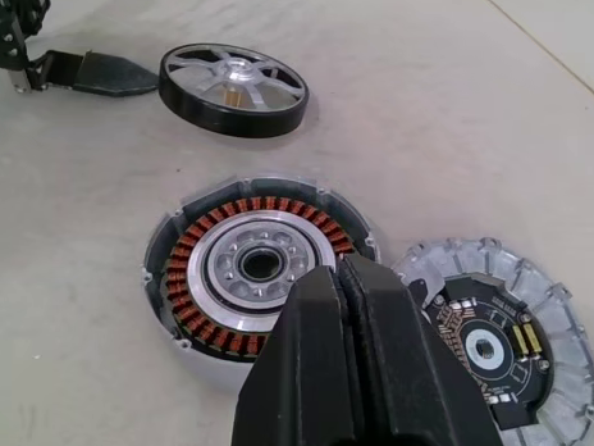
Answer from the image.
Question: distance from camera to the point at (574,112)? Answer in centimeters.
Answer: Close to 29.9 cm.

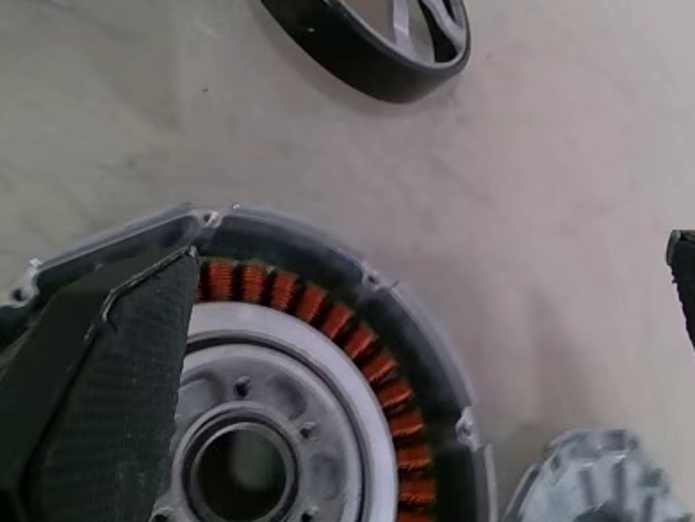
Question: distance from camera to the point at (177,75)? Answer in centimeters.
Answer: Close to 16.9 cm.

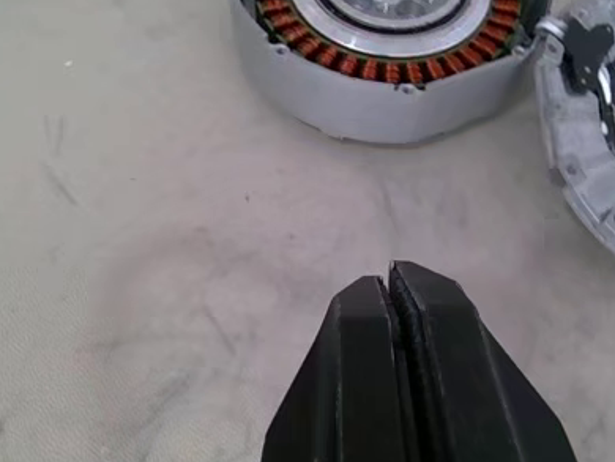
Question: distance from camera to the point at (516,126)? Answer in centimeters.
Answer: Close to 18.3 cm.

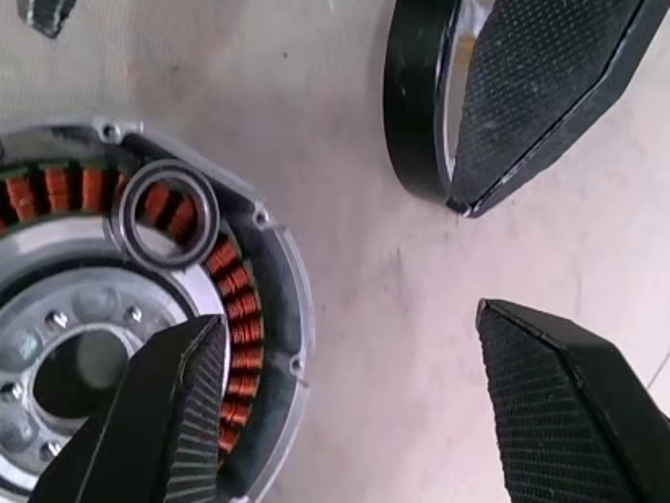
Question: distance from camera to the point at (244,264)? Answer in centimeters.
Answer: Close to 13.3 cm.

